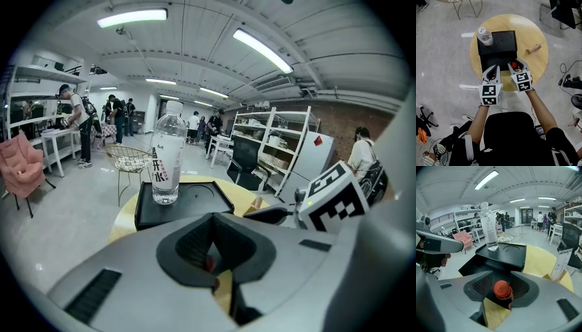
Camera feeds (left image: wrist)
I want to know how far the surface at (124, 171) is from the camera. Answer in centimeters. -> about 80.6 cm
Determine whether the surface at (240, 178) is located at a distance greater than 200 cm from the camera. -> no
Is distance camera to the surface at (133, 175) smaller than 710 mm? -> no
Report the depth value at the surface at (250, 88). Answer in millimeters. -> about 2786 mm
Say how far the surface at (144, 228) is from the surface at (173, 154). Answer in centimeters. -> about 15.5 cm
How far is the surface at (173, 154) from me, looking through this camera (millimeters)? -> about 172 mm
